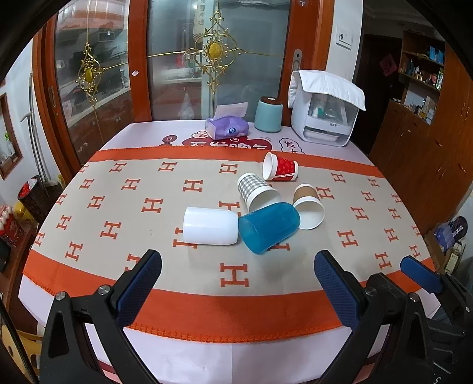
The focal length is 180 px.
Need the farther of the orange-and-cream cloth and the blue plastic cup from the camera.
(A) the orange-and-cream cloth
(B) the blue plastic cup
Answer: A
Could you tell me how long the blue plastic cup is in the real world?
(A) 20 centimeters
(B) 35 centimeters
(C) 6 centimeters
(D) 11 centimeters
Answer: D
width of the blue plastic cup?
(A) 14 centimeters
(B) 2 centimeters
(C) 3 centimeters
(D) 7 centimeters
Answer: D
